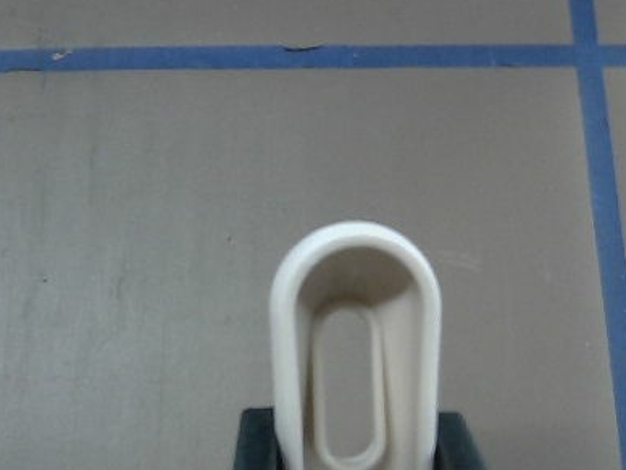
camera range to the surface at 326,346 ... 25.0 centimetres
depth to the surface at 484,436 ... 24.4 centimetres
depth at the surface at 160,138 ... 28.2 centimetres
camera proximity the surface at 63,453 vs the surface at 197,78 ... The surface at 63,453
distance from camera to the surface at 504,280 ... 26.3 centimetres
